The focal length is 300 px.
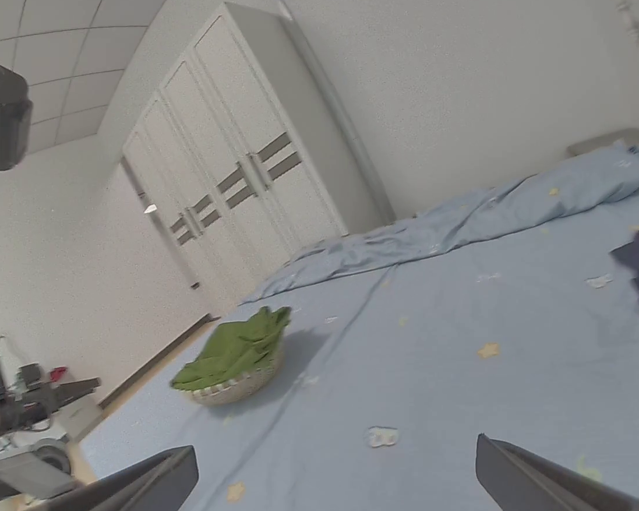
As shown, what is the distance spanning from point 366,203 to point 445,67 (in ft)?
3.051

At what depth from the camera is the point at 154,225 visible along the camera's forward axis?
11.959 feet

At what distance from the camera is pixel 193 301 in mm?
3726

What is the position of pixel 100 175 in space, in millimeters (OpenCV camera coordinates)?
(-2724, -1074, 3295)

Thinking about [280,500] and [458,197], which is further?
[458,197]

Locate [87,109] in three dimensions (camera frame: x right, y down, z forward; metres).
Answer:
(-2.647, -1.758, 2.846)

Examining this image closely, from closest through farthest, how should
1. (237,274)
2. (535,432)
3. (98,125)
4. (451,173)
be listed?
(535,432)
(451,173)
(237,274)
(98,125)

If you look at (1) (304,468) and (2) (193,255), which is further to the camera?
(2) (193,255)

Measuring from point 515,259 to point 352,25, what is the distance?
174.8 cm

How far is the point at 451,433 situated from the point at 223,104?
192.6cm

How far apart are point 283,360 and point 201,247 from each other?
192.8 centimetres

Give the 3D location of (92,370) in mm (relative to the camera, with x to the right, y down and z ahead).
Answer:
(-2405, 1125, 2573)

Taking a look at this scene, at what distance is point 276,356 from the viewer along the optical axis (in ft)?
2.014

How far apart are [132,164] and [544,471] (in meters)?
3.018

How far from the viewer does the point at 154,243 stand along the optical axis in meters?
3.593

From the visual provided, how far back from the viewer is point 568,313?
0.362m

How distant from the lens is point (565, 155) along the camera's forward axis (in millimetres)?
1316

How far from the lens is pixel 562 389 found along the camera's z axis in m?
0.261

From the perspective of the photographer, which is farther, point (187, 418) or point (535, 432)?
point (187, 418)

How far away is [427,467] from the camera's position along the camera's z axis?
26.6 cm

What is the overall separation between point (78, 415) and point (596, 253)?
145.77 inches

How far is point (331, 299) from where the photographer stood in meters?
0.923

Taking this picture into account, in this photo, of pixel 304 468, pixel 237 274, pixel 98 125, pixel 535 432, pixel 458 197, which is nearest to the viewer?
pixel 535 432
